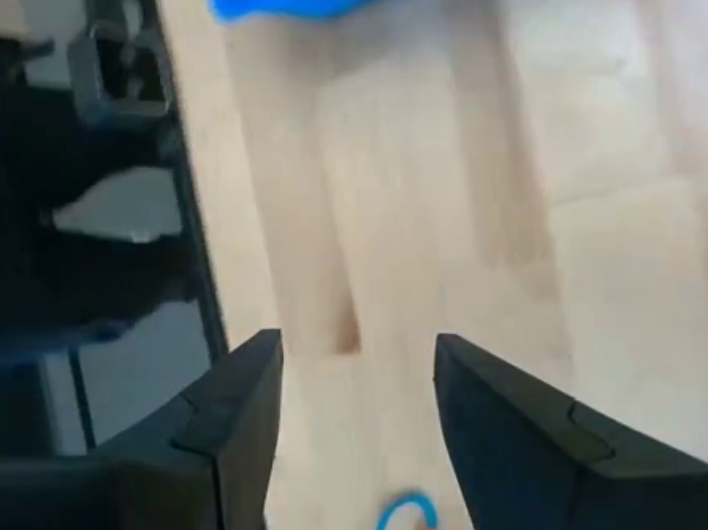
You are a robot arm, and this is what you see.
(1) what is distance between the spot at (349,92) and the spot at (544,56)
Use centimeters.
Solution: 8.5
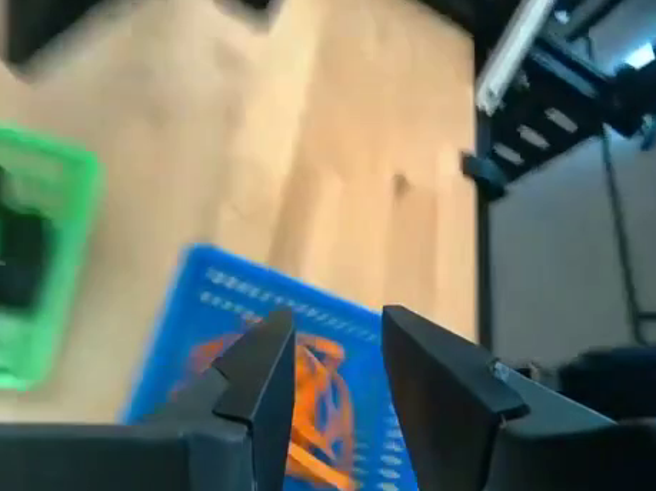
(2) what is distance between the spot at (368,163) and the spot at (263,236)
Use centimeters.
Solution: 12.6
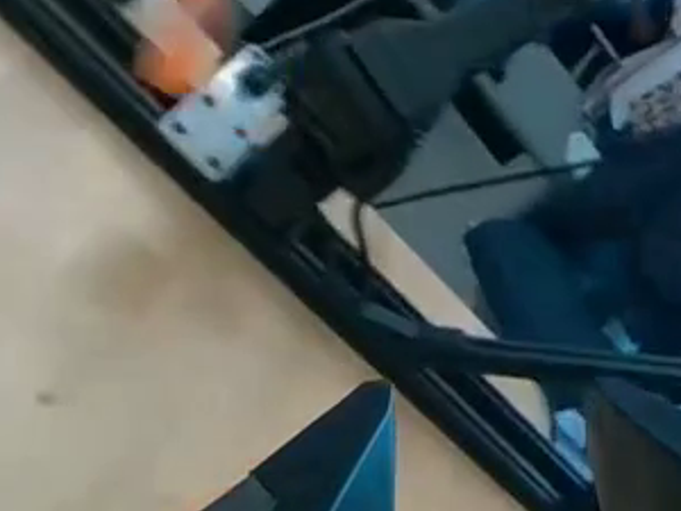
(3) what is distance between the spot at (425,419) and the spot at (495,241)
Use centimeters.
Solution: 123.7
